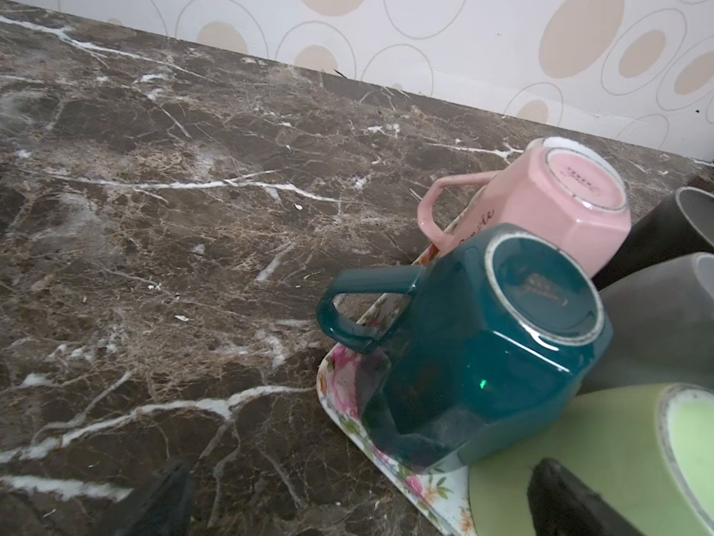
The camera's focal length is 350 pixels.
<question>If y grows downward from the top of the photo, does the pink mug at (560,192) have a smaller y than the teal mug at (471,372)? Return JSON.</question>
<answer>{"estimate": "yes"}</answer>
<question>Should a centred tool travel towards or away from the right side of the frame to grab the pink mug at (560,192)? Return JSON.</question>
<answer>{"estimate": "towards"}</answer>
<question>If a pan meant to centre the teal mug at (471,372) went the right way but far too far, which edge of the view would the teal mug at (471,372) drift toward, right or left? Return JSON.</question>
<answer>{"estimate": "left"}</answer>
